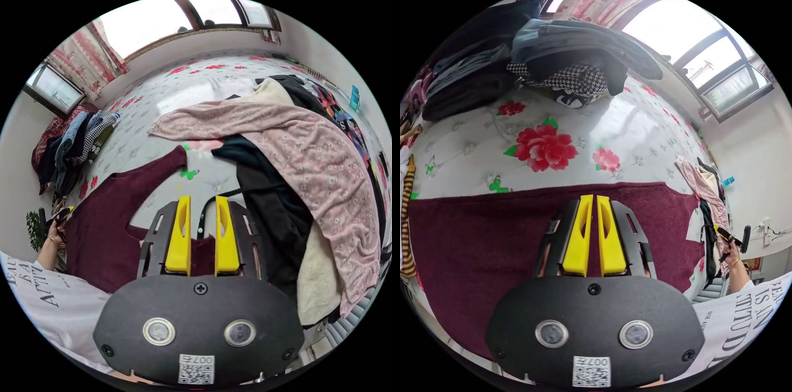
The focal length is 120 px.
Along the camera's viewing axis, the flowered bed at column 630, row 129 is 16.6 in out.
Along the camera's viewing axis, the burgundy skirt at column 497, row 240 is 6.2 in out.
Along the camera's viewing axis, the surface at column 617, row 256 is 2.6 in out.
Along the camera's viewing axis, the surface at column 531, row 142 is 9.7 in out.
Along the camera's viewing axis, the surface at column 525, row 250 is 6.7 in out.
